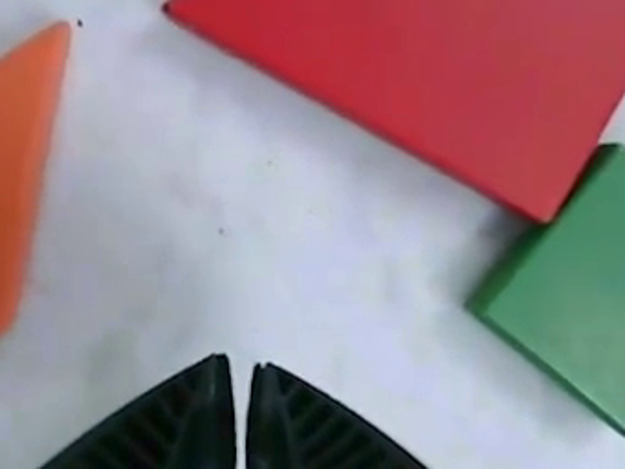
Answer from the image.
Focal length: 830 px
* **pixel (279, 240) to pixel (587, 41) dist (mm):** 55
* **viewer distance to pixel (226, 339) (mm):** 134
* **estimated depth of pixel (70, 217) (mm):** 131
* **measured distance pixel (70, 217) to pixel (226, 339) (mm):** 32
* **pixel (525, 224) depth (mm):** 136
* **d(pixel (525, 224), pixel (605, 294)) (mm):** 16
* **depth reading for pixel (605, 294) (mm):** 131
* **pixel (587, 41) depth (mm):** 128
